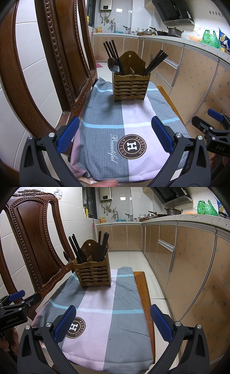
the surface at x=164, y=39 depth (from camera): 85.2 cm
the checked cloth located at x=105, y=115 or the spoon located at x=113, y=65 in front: The spoon
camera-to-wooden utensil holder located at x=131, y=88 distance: 34.4 cm
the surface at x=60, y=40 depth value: 15.6 cm
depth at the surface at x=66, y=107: 19.2 cm
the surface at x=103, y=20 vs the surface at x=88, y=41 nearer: The surface at x=88, y=41
